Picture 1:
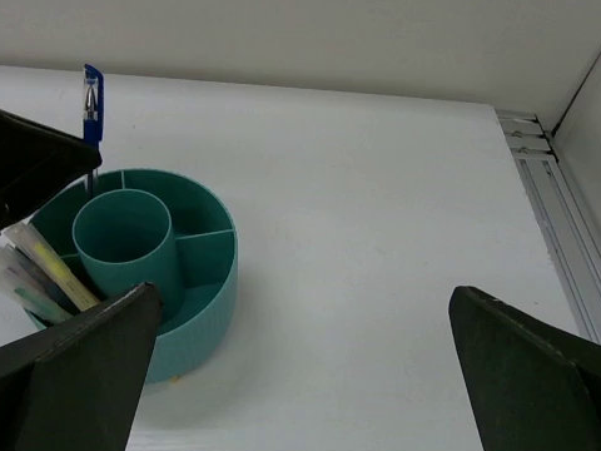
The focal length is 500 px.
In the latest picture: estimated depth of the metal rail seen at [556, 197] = 0.567 meters
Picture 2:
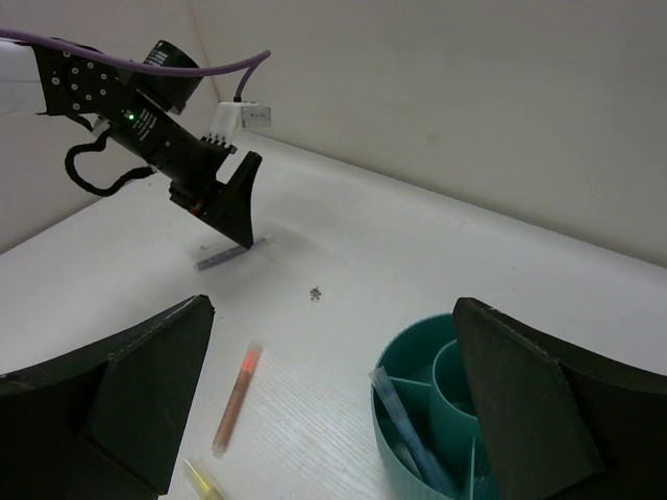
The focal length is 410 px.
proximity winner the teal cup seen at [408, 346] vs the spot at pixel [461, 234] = the teal cup seen at [408, 346]
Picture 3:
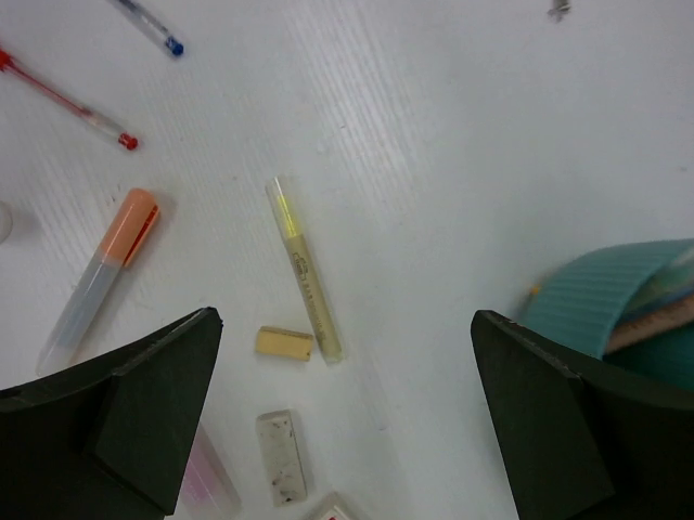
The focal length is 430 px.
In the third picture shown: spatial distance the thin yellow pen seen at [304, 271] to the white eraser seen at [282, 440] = 0.103 meters
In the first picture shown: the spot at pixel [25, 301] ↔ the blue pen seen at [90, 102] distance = 0.136 meters
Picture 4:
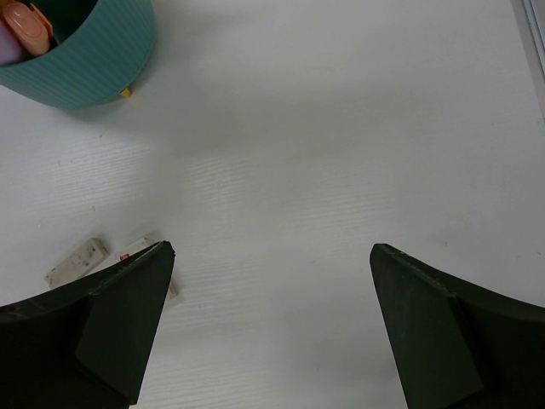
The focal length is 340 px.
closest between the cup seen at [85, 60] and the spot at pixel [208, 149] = the cup seen at [85, 60]
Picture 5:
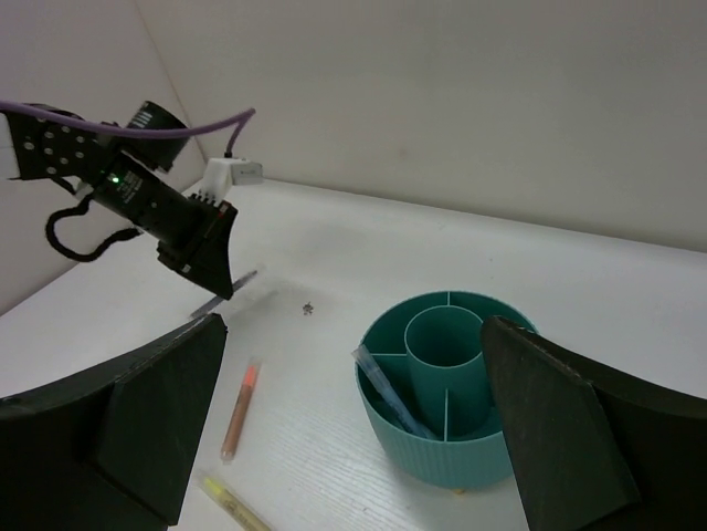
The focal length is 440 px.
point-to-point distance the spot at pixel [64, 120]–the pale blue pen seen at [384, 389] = 0.356 meters
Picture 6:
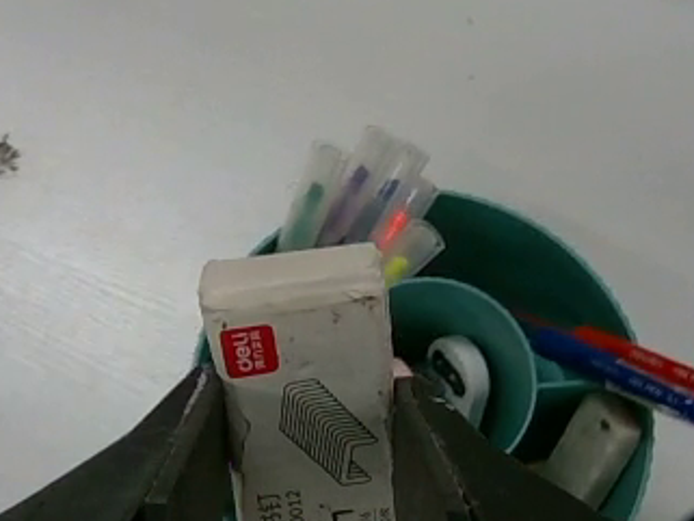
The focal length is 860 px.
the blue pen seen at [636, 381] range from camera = 0.257 meters
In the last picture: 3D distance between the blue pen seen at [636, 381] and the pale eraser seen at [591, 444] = 0.033 meters
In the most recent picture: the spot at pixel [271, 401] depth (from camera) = 0.139 meters
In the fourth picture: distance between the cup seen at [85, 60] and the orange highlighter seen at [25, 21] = 0.044 meters
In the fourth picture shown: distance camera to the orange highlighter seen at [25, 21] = 0.194 meters
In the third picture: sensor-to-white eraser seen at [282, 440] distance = 0.257 meters
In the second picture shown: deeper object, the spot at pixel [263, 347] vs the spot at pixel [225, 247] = the spot at pixel [225, 247]
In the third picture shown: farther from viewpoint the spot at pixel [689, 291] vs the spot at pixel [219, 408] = the spot at pixel [219, 408]
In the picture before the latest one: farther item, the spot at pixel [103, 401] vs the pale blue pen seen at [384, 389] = the pale blue pen seen at [384, 389]
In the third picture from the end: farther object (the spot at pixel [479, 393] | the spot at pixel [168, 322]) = the spot at pixel [168, 322]
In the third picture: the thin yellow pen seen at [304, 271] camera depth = 0.264 meters
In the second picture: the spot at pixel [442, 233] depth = 0.556 meters
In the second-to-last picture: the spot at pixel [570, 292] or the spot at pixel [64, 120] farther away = the spot at pixel [570, 292]
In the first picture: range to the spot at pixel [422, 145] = 0.569 meters
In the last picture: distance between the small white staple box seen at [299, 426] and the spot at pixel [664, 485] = 0.266 meters
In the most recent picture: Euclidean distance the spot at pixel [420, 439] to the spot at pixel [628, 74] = 0.368 meters
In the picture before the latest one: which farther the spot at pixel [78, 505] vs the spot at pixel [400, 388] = the spot at pixel [400, 388]
